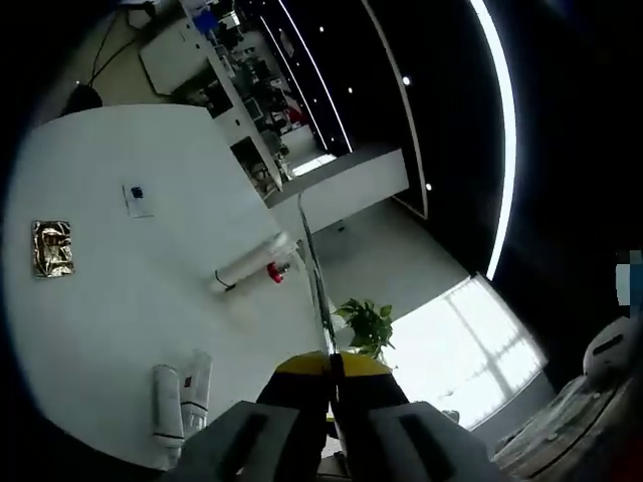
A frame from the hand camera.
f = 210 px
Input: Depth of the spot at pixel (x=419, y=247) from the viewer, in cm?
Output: 318 cm
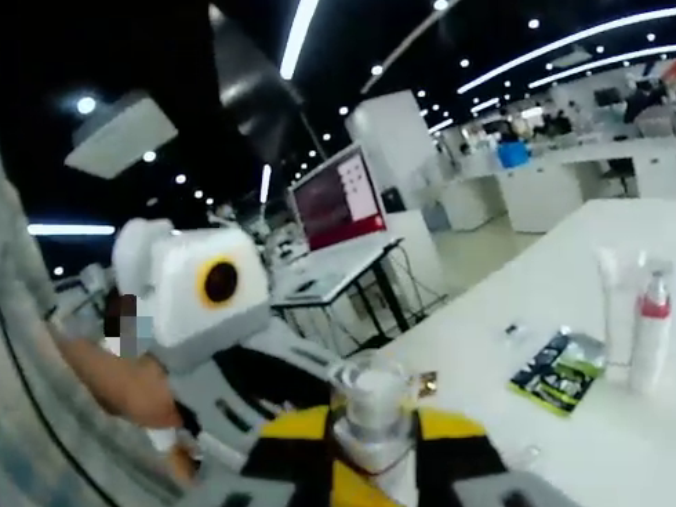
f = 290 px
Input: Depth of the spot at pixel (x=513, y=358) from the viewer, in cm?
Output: 36 cm
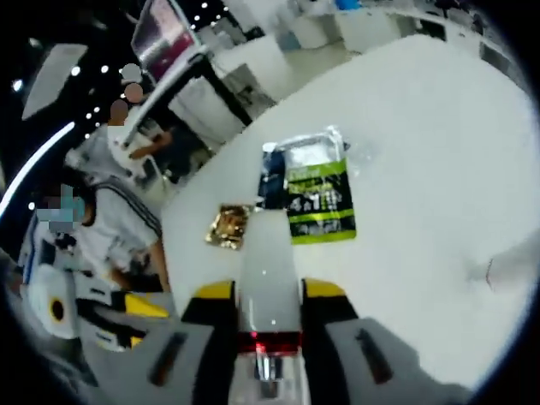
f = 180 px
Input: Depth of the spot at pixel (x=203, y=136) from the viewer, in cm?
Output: 155 cm
